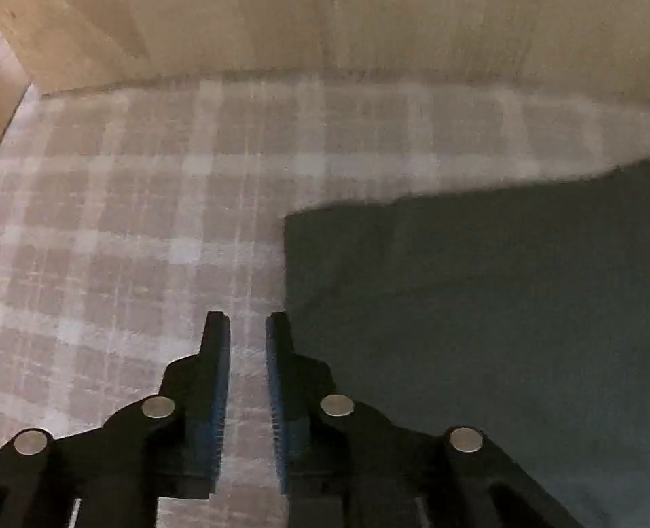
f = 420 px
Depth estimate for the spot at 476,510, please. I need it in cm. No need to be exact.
About 6 cm
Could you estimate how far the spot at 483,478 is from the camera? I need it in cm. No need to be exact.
About 7 cm
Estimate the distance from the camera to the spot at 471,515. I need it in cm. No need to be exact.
About 6 cm
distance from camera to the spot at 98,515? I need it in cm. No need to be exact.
About 5 cm
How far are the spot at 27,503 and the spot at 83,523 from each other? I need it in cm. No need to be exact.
About 1 cm
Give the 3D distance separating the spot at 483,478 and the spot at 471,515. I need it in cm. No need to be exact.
About 1 cm
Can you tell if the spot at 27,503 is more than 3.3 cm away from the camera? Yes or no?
Yes
